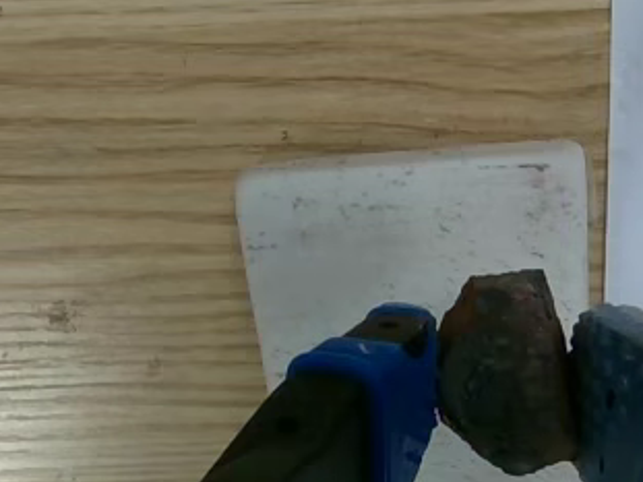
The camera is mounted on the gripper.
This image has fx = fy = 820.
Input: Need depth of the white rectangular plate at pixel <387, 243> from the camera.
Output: 0.147 metres
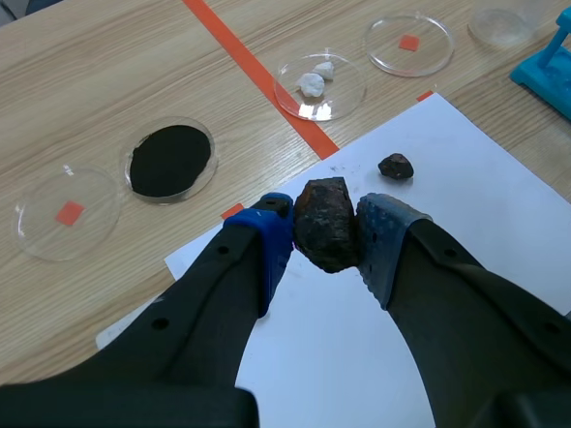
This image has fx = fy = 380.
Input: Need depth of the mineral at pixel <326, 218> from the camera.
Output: 0.133 metres
